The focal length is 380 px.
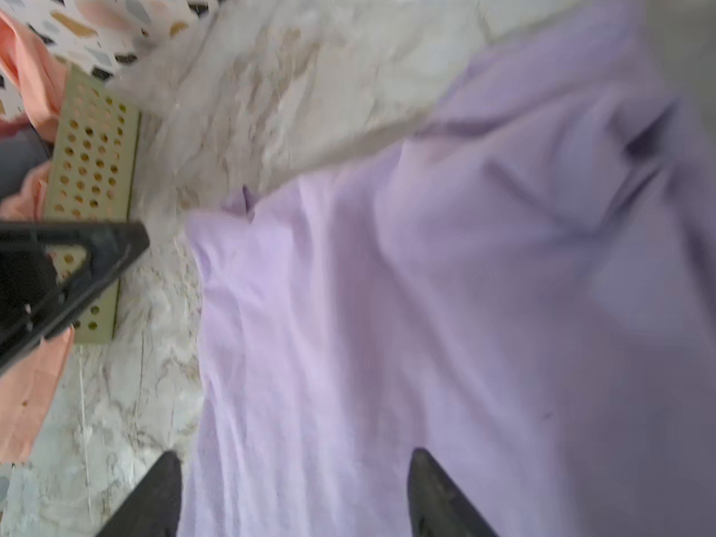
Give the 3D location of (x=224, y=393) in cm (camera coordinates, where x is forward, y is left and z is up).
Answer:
(20.6, 7.5, -6.5)

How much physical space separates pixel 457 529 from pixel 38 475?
585 mm

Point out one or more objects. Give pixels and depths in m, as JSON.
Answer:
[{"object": "perforated olive plate", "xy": [91, 168], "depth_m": 0.357}]

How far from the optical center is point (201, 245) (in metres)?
0.214

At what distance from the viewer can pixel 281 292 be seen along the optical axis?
0.602 ft

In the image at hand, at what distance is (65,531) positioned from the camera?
0.355m

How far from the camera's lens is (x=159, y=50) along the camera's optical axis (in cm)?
41.8

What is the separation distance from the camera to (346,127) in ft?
0.728

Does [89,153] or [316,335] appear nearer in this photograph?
[316,335]

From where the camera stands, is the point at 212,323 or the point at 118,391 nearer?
the point at 212,323

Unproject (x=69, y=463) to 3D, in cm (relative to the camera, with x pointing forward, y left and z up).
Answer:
(37.8, 31.6, -20.1)

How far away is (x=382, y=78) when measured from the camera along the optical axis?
0.213 metres

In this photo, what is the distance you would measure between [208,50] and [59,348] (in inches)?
11.51

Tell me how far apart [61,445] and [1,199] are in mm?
277

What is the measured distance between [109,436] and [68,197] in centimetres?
22.2

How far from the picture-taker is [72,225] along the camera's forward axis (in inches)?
5.61

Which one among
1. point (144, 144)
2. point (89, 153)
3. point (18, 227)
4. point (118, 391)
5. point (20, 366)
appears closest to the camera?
point (18, 227)

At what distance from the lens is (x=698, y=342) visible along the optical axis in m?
0.127
